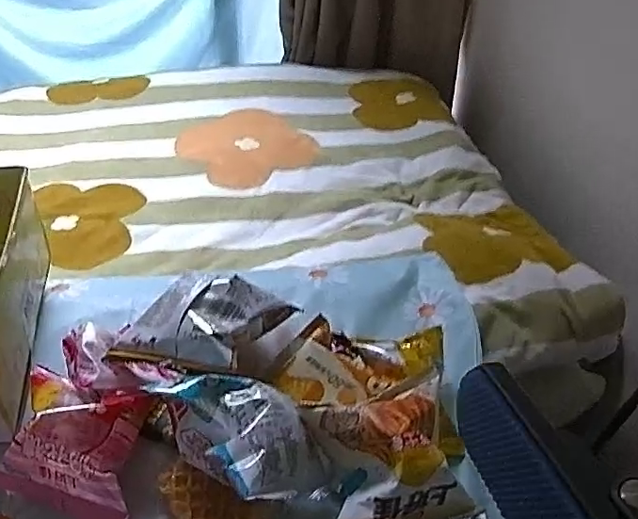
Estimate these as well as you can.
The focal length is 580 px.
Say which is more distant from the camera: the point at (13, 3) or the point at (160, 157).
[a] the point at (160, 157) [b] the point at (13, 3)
[b]
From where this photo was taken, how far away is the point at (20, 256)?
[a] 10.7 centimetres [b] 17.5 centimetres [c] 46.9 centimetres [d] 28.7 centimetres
[c]
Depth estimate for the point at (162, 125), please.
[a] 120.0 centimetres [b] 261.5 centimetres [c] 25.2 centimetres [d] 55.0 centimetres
[a]
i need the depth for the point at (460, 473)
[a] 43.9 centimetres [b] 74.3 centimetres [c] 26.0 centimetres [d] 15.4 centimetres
[a]
